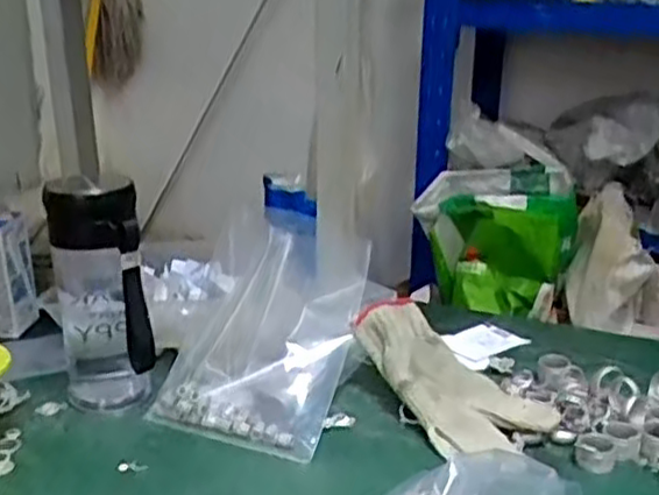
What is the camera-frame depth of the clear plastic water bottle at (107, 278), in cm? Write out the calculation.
Edge pixels: (84, 175), (114, 410)
Actual size across the line of sight ~ 18.9 cm
Size in the image = sqrt((114 - 84)**2 + (410 - 175)**2) = 237 px
Focal length ~ 810 px
Distance from the camera = focal length * actual size / size in the image = 810 * 18.9 / 237 = 64.6 cm
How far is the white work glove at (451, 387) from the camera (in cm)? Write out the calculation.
Edge pixels: (354, 327), (517, 450)
Actual size across the line of sight ~ 16.3 cm
Size in the image = sqrt((517 - 354)**2 + (450 - 327)**2) = 204 px
Distance from the camera = focal length * actual size / size in the image = 810 * 16.3 / 204 = 64.7 cm
